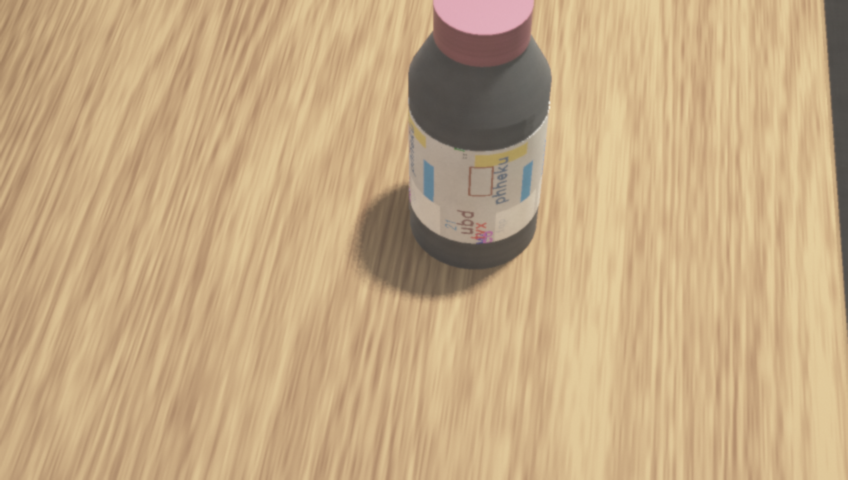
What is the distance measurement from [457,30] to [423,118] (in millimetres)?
37

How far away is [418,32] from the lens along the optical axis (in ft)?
1.762

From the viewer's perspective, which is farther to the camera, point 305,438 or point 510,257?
point 510,257

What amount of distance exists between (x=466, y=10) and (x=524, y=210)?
83mm

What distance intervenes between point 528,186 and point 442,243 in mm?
38

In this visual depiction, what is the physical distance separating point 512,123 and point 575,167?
0.090 metres

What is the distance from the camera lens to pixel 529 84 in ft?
1.335

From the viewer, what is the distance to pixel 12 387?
434 mm

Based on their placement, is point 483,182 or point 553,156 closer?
point 483,182

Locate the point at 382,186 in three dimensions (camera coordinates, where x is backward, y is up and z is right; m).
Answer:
(-0.487, 0.020, -0.015)

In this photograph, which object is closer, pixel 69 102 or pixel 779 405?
pixel 779 405

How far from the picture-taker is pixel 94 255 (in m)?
0.467

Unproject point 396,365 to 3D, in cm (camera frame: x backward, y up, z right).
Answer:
(-43.9, -4.1, -0.9)

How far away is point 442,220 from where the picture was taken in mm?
447

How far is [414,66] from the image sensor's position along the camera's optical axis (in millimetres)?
417

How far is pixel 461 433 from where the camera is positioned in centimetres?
42.3

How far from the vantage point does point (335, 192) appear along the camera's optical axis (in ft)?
1.591
